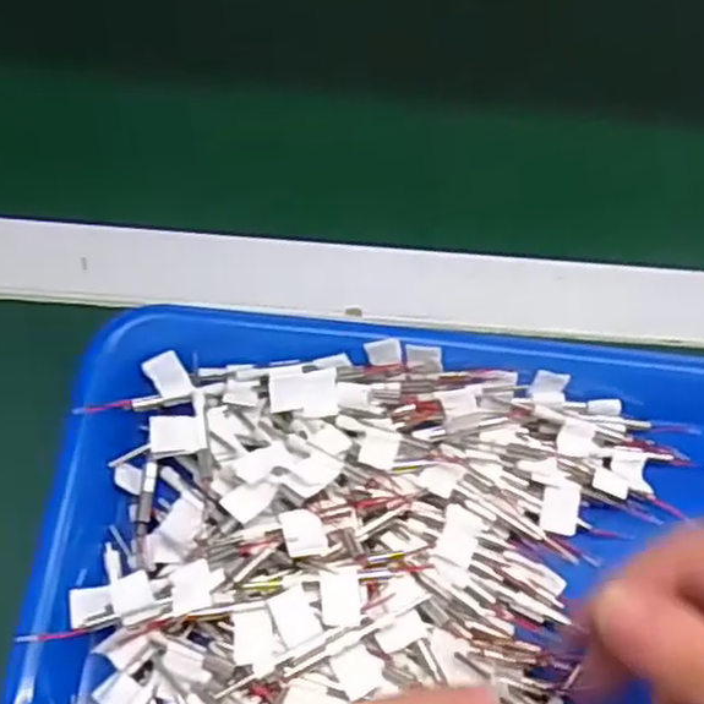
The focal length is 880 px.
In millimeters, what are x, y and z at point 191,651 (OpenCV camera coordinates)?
(-57, 106, 308)

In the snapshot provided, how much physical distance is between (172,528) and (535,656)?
143mm

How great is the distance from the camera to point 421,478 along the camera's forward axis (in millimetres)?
343

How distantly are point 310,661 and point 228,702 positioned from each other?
0.031 metres

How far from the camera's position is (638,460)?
359 millimetres

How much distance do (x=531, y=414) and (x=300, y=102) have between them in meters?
0.371

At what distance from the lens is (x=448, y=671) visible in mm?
306

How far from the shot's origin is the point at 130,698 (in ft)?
1.000

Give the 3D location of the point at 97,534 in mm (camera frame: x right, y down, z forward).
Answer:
(-98, 71, 338)

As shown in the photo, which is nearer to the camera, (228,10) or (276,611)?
(276,611)

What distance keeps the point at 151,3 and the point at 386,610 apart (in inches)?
18.67

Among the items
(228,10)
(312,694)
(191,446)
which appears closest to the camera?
(312,694)

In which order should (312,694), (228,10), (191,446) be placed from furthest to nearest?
(228,10), (191,446), (312,694)

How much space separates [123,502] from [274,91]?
1.280 ft

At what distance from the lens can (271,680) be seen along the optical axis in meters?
0.300

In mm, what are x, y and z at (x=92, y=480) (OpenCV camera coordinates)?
(-100, 50, 338)

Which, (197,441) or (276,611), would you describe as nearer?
(276,611)

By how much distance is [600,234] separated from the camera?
2.075 ft

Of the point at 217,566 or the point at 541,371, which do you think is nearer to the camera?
the point at 217,566

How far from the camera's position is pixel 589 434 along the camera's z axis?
358 millimetres

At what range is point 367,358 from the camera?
1.185 feet

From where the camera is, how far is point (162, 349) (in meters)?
0.361

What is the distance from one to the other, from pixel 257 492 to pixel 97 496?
0.064 meters
